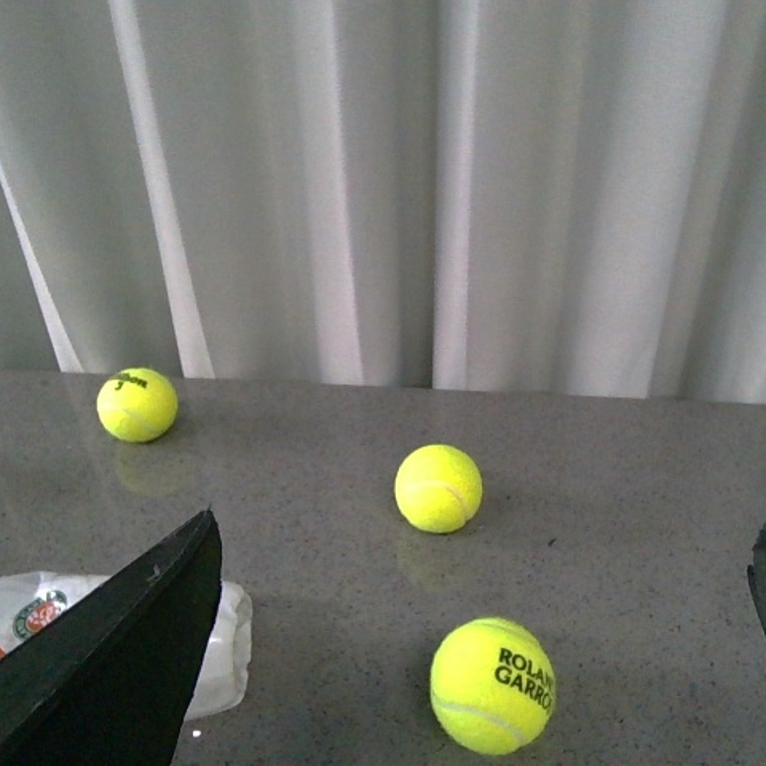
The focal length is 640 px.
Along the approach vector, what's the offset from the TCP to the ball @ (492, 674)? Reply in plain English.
Along where the gripper points, the separation between its tips and the ball @ (492, 674) is 12.7 centimetres.
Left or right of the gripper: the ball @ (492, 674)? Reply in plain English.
The ball @ (492, 674) lies to the gripper's right.
